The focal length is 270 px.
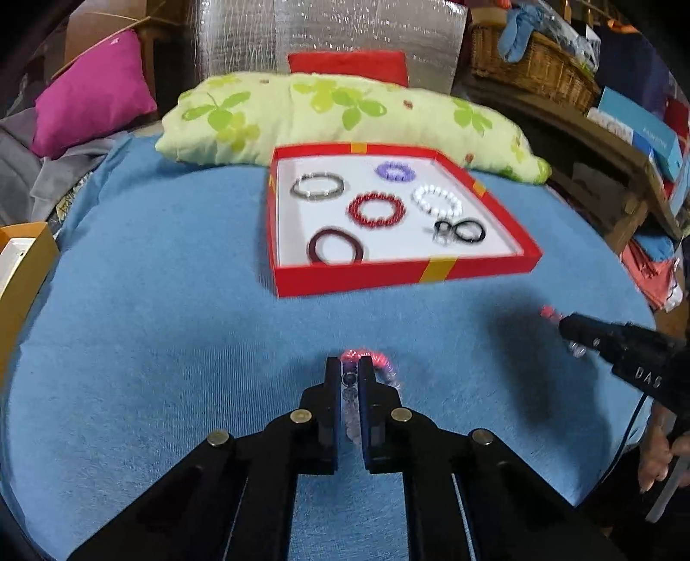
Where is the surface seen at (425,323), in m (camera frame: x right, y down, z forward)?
(0.059, 0.020, 0.187)

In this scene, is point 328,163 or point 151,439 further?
point 328,163

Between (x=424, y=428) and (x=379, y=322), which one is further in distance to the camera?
(x=379, y=322)

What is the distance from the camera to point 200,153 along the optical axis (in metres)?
0.32

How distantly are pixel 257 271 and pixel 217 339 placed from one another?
0.224 feet

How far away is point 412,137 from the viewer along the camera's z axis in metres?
0.37

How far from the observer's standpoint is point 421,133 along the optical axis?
1.195 ft

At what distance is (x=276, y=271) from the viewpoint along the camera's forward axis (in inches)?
6.72

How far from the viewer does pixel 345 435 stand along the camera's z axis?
0.430 feet

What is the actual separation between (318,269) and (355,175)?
20.7cm

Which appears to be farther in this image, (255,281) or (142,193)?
(142,193)

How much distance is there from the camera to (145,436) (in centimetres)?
11.3

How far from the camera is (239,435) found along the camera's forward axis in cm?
12.6

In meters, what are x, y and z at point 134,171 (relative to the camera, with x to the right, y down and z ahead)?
(-0.382, -0.226, 0.326)

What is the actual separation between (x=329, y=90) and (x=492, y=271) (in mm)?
363

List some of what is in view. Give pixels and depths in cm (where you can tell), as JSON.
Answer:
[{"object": "orange box", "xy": [26, 263]}, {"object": "magenta cushion", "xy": [90, 95]}, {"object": "wicker basket", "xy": [530, 64]}, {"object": "red box", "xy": [405, 271], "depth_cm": 19.5}, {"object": "green leaf-print pillow", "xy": [327, 108], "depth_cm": 33.1}, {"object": "blue cloth", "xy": [172, 324], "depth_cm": 16.7}]

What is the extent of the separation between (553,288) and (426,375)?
0.20 m

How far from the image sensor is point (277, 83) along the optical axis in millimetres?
328
